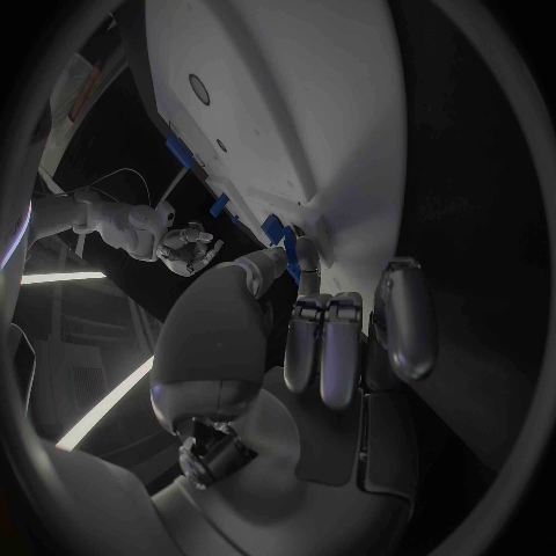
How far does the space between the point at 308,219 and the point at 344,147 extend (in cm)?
5.6

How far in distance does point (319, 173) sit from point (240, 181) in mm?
141

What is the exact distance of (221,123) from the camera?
8.6 centimetres

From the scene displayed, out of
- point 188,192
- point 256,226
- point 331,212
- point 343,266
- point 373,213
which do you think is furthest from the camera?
point 188,192

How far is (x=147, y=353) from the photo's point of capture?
63.31 inches

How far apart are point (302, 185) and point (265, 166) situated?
0.030 meters

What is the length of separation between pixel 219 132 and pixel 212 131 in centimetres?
1.4

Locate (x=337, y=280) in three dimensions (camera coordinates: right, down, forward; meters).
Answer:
(0.066, 0.002, 0.173)

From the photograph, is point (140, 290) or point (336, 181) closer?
point (336, 181)

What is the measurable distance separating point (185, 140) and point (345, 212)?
203mm

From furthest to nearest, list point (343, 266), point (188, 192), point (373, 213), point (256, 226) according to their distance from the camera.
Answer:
point (188, 192) > point (256, 226) > point (343, 266) > point (373, 213)

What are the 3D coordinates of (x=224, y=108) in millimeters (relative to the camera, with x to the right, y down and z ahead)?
(-34, -83, 70)

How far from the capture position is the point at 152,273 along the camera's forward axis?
3.531ft

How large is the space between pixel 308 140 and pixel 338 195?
0.028 meters

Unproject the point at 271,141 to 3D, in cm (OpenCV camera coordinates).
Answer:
(-0.4, -5.6, 6.9)

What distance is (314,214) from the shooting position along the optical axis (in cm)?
10.6

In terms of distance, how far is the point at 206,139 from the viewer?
0.501 feet

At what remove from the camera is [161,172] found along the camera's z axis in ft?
2.787

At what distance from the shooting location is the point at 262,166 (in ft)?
0.317

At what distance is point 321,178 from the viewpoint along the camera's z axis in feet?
0.254

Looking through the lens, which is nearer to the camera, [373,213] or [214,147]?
[373,213]

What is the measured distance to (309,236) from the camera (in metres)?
0.125

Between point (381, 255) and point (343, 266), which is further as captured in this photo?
point (343, 266)
